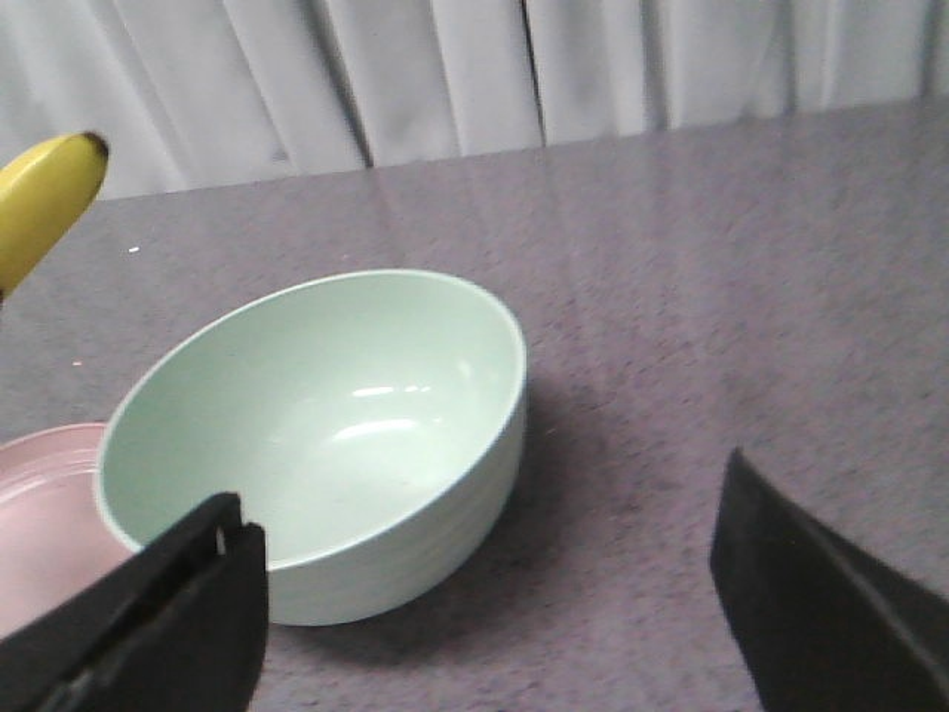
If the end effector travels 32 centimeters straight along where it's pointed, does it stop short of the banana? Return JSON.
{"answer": false}
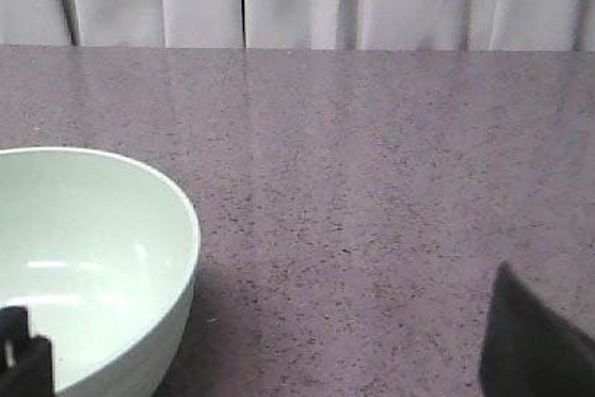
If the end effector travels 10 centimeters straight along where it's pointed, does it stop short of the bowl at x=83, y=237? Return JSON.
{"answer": true}
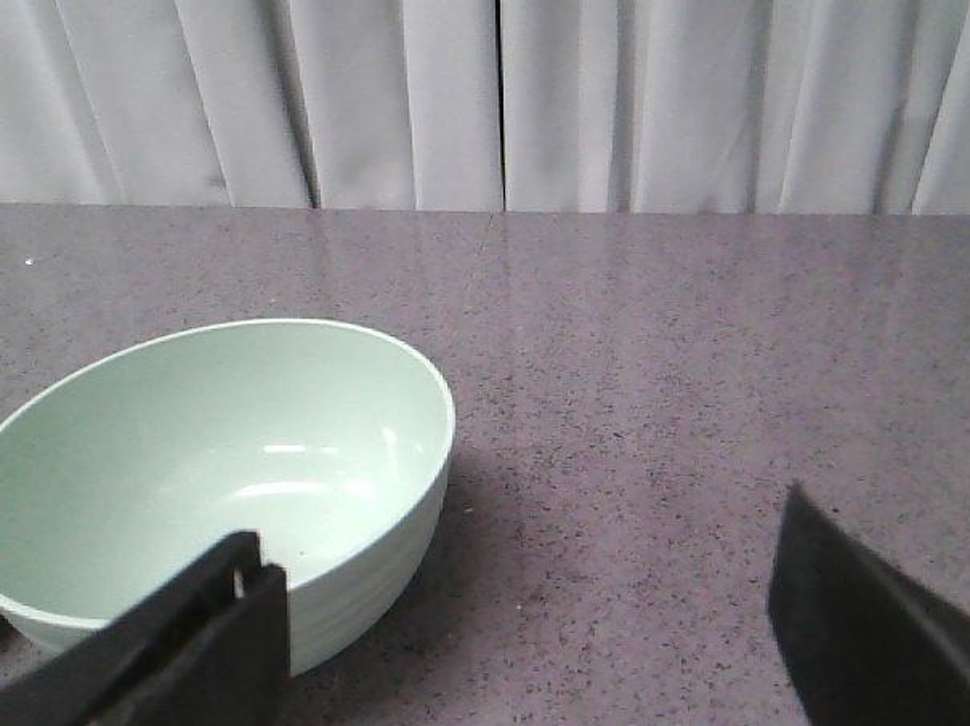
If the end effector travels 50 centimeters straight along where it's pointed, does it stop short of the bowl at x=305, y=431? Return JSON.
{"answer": false}
